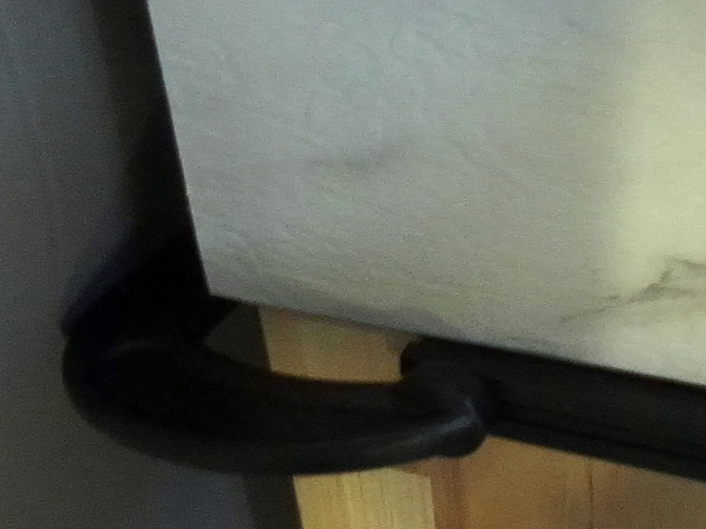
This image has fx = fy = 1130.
Identify the one closer to the camera: pixel (576,311) or pixel (686,15).
pixel (686,15)
